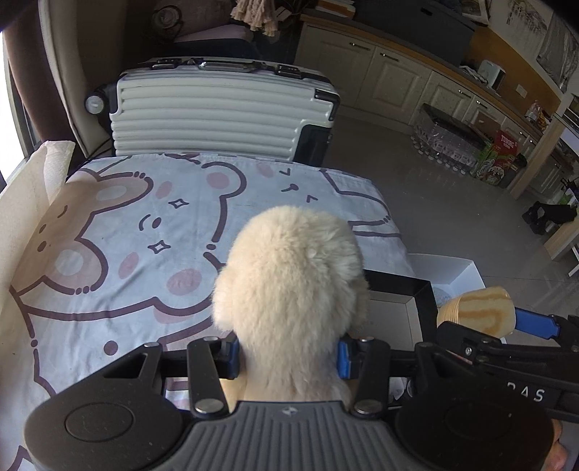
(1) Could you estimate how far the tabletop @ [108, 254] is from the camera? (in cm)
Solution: 35.8 centimeters
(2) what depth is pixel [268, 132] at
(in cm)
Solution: 51.8 centimeters
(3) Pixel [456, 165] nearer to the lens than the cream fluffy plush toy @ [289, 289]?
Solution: No
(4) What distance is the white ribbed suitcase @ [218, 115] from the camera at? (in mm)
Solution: 471 millimeters
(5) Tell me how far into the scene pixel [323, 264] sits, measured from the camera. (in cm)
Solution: 12.1 centimeters
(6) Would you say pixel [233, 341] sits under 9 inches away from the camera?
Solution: Yes
